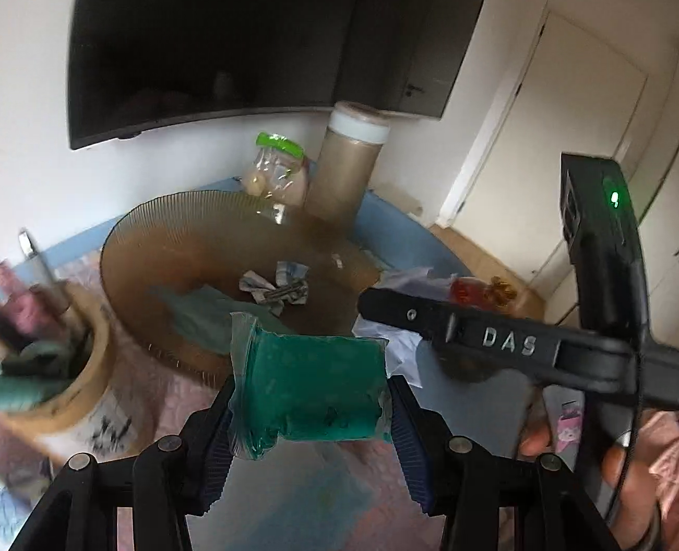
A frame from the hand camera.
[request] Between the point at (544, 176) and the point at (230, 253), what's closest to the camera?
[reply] the point at (230, 253)
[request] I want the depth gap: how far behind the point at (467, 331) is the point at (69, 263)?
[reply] 6.2 inches
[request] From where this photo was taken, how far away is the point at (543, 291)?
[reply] 93.2 inches
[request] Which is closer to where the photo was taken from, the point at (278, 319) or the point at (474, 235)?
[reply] the point at (278, 319)
